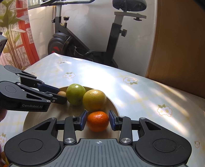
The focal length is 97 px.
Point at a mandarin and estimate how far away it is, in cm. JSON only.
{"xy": [98, 121], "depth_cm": 12.9}
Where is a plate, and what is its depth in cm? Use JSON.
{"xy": [66, 112], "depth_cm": 21.0}
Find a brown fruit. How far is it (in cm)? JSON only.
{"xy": [61, 93], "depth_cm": 20.9}
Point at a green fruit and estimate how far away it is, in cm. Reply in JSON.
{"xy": [76, 94], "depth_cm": 19.6}
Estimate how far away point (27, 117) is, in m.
0.169
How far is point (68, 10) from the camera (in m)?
0.842
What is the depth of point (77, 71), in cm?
35.5
